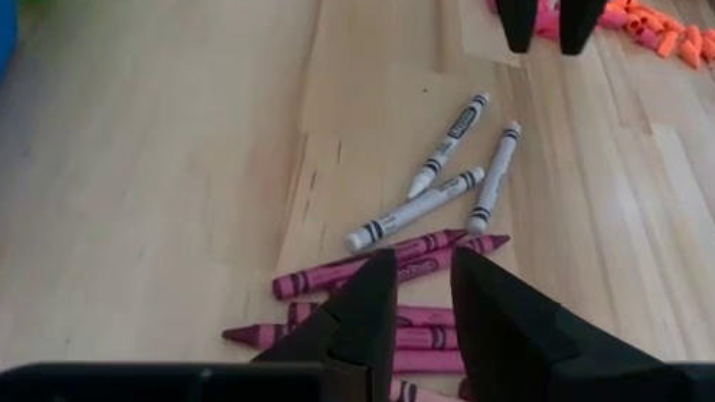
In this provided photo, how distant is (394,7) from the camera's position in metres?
0.295

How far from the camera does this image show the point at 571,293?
0.717 feet

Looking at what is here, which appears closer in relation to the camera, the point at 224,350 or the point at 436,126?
the point at 224,350

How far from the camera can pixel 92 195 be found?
186 mm

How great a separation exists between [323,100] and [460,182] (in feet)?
0.267

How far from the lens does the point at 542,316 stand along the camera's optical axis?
0.231ft

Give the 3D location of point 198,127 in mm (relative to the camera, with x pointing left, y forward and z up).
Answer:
(71, 213, 33)

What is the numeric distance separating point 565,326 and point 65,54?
23.5cm

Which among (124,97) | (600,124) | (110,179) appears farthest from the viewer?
(600,124)

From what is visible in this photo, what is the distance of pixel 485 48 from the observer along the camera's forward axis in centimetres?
29.8

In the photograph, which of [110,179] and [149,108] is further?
[149,108]

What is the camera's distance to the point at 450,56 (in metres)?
0.284

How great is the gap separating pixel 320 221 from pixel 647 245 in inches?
7.13

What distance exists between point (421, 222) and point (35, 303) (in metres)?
0.150

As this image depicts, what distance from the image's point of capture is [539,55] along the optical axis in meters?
0.310

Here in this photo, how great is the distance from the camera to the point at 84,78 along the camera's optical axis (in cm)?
21.1

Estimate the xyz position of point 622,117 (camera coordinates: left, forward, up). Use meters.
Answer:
(-0.177, 0.300, 0.056)

